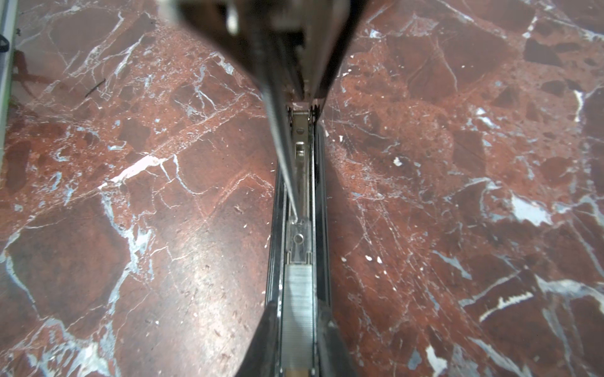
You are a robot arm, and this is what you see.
Prompt: Which is closer: the spot at pixel 83,177, the spot at pixel 400,169?
Response: the spot at pixel 400,169

Prompt: Which of these two is further from the camera: the spot at pixel 373,266, the spot at pixel 432,117?
Response: the spot at pixel 432,117

Prompt: how far away is the spot at pixel 525,285 from the camera in this shot
Response: 0.115 m

Prompt: I need the actual distance from the spot at pixel 248,177 to the spot at pixel 432,117, not the on-screen one.
Response: 0.142 m

